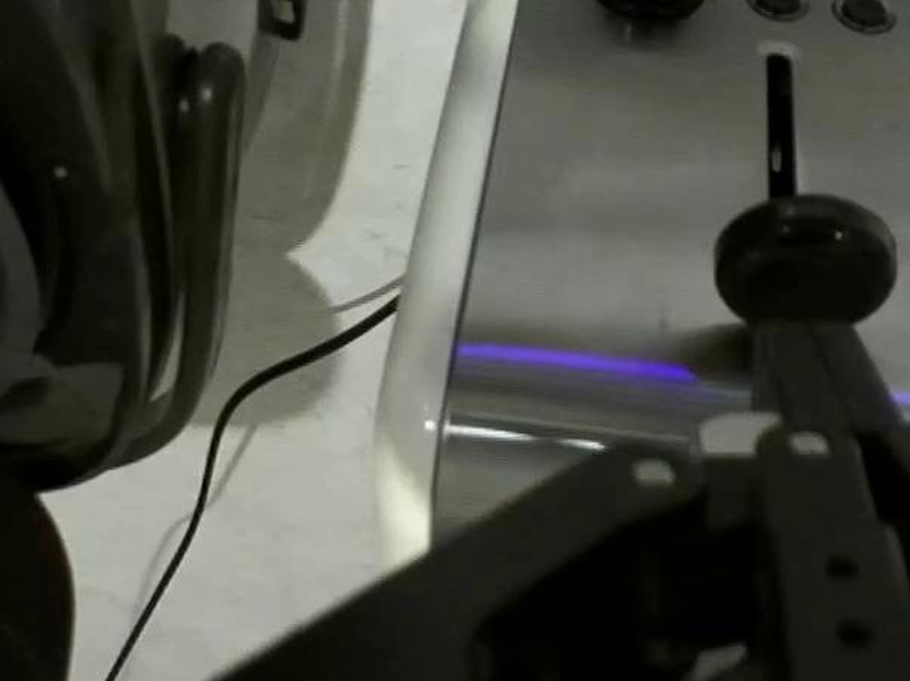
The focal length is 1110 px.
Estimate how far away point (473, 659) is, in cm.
9.4
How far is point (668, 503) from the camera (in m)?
0.115
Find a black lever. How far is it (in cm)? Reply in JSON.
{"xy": [807, 260], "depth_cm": 19.1}
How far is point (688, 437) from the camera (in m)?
0.211
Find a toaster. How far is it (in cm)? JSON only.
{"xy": [622, 213], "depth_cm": 23.7}
